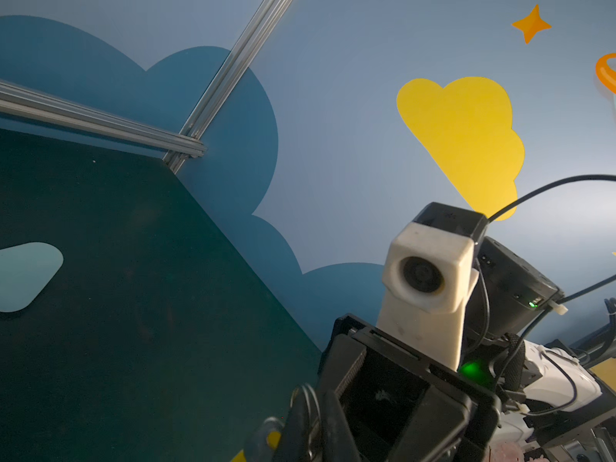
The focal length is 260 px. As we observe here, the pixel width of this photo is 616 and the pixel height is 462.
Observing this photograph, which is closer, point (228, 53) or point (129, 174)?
point (129, 174)

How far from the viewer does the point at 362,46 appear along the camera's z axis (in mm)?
611

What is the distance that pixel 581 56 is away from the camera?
513 mm

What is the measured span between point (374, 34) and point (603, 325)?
77.4cm

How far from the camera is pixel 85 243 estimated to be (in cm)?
40.0

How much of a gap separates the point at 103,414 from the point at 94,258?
0.213 meters

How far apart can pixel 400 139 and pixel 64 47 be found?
2.020 feet

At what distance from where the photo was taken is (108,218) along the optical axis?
46.2cm

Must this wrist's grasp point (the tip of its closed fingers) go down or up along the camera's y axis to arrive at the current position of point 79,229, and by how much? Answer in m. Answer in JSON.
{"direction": "up", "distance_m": 0.061}

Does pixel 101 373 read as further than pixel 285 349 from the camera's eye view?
No

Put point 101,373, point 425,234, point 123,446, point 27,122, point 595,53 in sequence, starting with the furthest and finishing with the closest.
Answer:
1. point 595,53
2. point 27,122
3. point 101,373
4. point 123,446
5. point 425,234

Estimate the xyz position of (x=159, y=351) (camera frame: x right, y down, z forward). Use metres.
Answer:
(-0.215, 0.164, 0.365)

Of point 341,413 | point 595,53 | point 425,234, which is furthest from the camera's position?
point 595,53

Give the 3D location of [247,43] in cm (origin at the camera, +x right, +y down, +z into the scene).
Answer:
(-13.7, -39.2, 63.5)

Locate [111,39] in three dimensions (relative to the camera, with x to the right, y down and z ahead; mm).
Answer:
(-326, -294, 472)

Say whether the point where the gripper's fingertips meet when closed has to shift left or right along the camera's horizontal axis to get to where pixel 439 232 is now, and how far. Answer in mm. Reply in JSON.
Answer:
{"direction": "right", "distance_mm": 64}

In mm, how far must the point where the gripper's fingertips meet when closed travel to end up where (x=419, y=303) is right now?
71

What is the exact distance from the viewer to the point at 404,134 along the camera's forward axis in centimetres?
60.8

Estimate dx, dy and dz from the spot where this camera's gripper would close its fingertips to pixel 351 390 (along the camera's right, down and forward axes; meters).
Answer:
(0.023, 0.023, 0.049)

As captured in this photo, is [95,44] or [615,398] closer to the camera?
[615,398]

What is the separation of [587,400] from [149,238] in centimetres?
71.0

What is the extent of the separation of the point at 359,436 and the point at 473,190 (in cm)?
59.5

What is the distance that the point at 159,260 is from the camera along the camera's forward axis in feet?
1.576

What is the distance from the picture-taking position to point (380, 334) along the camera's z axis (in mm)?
156

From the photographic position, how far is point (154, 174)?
25.42 inches

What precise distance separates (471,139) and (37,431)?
0.787 metres

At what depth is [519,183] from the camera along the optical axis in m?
0.557
